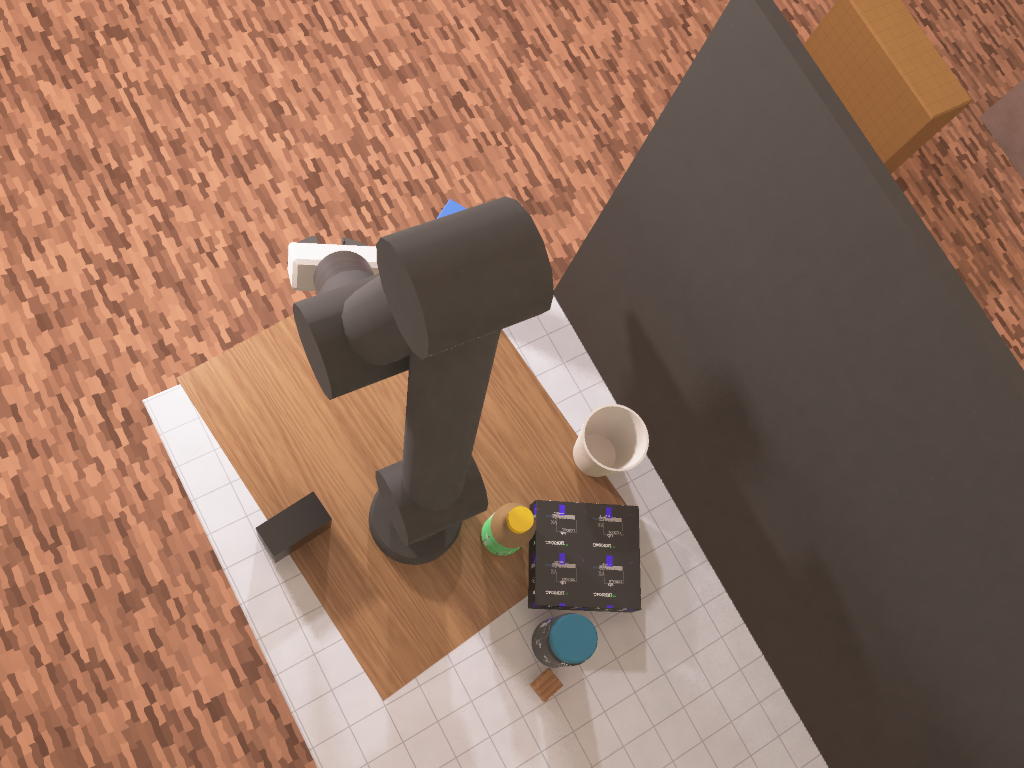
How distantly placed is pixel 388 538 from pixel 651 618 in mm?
359

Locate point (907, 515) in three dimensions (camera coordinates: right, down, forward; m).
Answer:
(0.474, 0.158, 1.130)

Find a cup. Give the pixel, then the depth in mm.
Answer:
(610, 441), 1284 mm

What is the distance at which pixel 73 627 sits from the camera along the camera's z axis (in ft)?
5.64

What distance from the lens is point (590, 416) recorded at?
119.5cm

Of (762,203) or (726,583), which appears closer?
(762,203)

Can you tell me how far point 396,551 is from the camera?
45.26 inches

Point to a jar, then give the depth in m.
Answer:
(564,640), 1.091 m

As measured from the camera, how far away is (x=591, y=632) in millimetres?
1100

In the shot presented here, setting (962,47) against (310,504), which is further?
(962,47)

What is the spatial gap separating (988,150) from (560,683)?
6.846 feet

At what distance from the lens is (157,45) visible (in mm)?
2121

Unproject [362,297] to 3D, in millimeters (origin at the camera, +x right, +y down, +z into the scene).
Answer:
(-117, -68, 737)

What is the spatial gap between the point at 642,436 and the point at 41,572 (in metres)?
1.19

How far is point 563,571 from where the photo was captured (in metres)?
1.18

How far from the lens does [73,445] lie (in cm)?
181.7

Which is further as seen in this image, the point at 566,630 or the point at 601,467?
the point at 601,467

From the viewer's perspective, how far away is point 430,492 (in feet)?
3.11

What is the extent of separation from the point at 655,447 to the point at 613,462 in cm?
39.6
